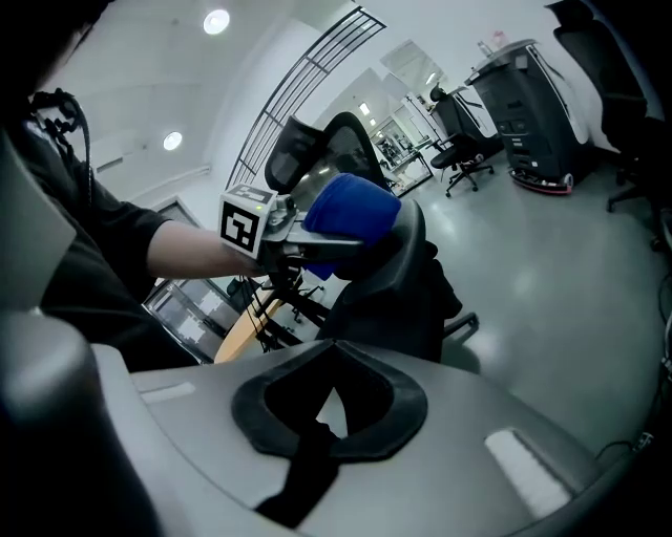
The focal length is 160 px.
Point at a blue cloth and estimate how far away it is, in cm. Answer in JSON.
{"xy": [353, 208], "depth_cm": 18.5}
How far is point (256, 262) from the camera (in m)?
0.206
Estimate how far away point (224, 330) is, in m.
3.436
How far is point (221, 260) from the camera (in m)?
0.202
